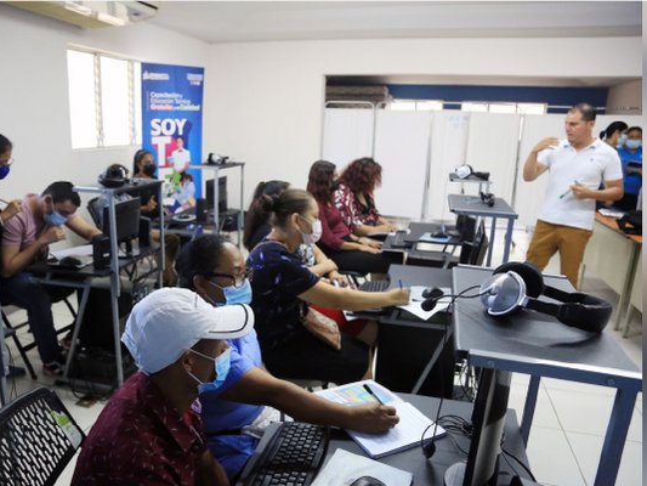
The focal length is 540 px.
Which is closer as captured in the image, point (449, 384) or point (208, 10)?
point (449, 384)

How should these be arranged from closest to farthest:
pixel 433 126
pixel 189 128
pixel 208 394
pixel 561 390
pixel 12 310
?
pixel 208 394, pixel 561 390, pixel 12 310, pixel 189 128, pixel 433 126

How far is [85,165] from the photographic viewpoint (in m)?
5.07

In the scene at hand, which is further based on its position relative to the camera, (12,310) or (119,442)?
(12,310)

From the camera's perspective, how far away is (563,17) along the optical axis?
5.96m

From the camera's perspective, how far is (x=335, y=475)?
127 cm

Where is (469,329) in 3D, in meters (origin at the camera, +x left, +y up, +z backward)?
(-0.25, -0.15, -0.98)

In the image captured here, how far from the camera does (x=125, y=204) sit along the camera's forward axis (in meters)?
2.99

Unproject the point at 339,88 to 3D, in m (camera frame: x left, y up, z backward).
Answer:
(-0.24, 2.51, -8.91)

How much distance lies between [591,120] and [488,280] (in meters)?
2.92

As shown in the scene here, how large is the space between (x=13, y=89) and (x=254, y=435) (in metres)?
3.74

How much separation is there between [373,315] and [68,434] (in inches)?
54.4

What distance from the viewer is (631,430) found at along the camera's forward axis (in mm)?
957

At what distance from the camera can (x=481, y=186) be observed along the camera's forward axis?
3.93 meters

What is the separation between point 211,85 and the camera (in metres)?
7.84

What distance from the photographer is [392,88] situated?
32.9ft

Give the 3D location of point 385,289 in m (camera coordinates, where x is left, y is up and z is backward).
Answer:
(-0.30, -0.23, -2.71)

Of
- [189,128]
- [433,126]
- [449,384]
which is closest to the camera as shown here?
[449,384]

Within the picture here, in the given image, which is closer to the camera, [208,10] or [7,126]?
[7,126]

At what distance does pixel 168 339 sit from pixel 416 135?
6.97 metres

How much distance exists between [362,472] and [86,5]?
4.13 m

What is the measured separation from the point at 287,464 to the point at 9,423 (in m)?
0.64

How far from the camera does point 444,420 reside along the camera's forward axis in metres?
1.53
